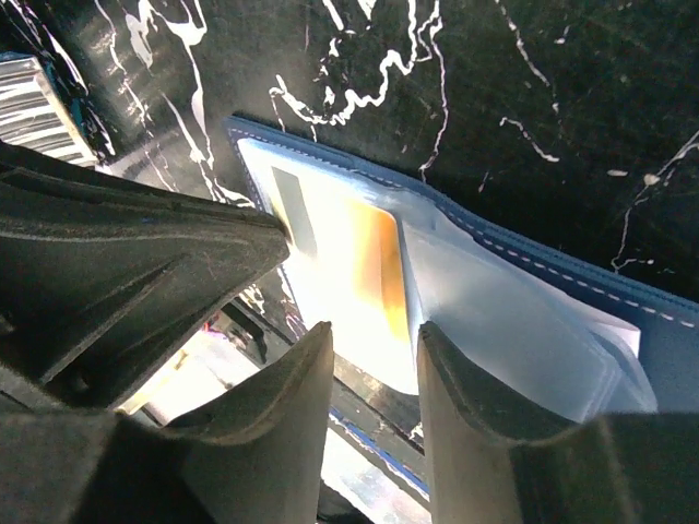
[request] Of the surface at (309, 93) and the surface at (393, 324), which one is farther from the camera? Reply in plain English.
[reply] Between the surface at (309, 93) and the surface at (393, 324), the one that lies farther from the camera is the surface at (393, 324).
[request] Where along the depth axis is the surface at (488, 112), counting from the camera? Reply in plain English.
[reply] The camera is separated from the surface at (488, 112) by 89 mm.
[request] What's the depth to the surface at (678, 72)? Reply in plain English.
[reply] Relative to the camera, the surface at (678, 72) sits at a depth of 63 mm.
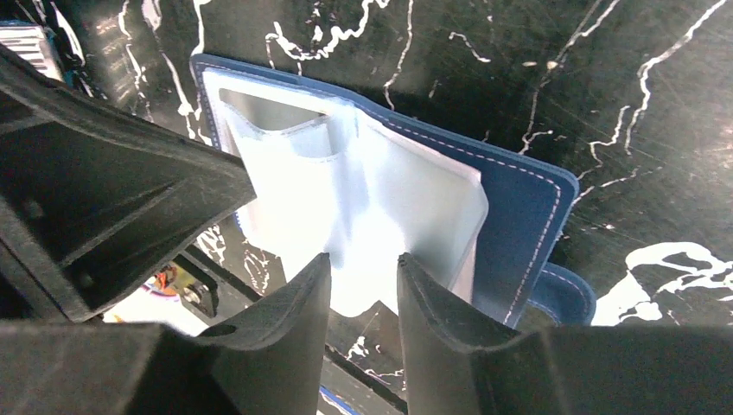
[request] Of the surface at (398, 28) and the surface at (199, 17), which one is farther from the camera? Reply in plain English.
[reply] Between the surface at (398, 28) and the surface at (199, 17), the one that lies farther from the camera is the surface at (199, 17).
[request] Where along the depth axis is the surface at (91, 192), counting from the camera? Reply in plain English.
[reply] The camera is separated from the surface at (91, 192) by 114 mm.
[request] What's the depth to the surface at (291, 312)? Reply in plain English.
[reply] Relative to the camera, the surface at (291, 312) sits at a depth of 86 mm.
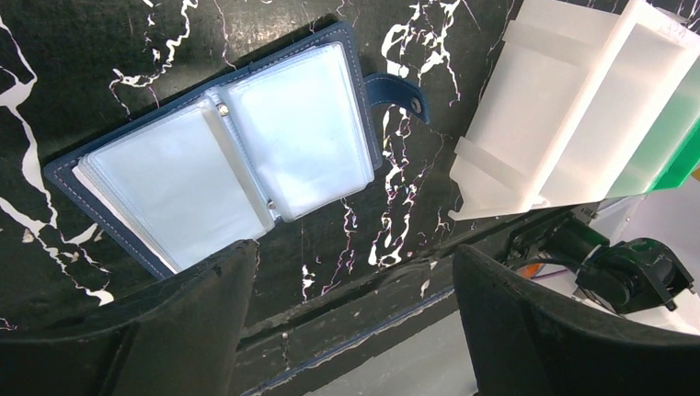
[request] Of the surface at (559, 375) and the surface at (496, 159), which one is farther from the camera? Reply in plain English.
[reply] Between the surface at (559, 375) and the surface at (496, 159), the one that lies farther from the camera is the surface at (496, 159).
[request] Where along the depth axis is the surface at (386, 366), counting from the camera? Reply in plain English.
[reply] The camera is separated from the surface at (386, 366) by 497 mm.
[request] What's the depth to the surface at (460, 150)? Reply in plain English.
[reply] Relative to the camera, the surface at (460, 150) sits at a depth of 317 mm.
